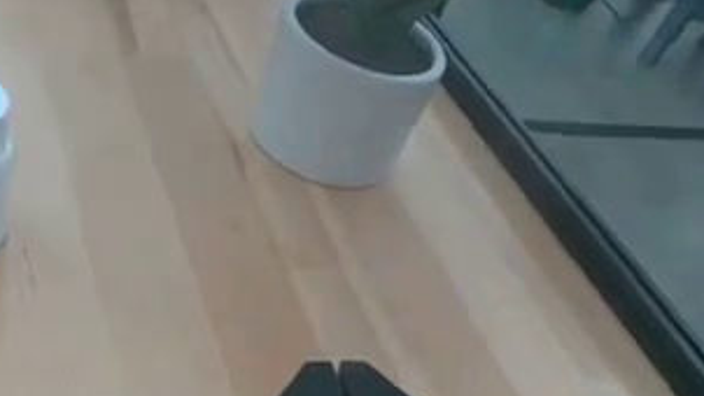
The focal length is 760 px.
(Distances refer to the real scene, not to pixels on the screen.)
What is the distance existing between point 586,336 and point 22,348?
0.960ft

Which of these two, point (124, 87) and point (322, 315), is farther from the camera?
point (124, 87)

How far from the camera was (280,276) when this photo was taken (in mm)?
368

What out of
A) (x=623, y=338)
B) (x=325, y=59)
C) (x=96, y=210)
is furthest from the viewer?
(x=623, y=338)

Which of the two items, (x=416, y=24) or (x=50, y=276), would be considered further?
(x=416, y=24)

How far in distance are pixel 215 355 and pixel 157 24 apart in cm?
27.1

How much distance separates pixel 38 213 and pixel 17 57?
0.129 metres

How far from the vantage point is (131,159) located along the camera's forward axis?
39.1 centimetres

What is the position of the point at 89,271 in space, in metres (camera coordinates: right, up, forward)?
(-0.117, -0.032, 0.324)

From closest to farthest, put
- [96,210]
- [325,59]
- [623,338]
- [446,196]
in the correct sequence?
[96,210], [325,59], [623,338], [446,196]

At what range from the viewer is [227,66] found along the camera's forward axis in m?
0.495

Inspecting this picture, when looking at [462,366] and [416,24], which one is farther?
[416,24]

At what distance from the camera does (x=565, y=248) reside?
0.476m

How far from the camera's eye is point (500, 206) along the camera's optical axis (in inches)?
19.16

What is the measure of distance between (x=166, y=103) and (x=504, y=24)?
115.91 inches

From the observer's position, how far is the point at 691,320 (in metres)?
2.127

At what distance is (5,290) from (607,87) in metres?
3.076

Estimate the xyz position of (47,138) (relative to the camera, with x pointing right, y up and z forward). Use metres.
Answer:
(-0.157, 0.031, 0.379)

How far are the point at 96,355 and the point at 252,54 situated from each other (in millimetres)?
279

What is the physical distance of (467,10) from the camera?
319.1 centimetres

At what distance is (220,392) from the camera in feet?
0.991

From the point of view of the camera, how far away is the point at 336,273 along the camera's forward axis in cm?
38.4

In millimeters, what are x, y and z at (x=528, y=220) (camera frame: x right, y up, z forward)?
(108, -15, 487)
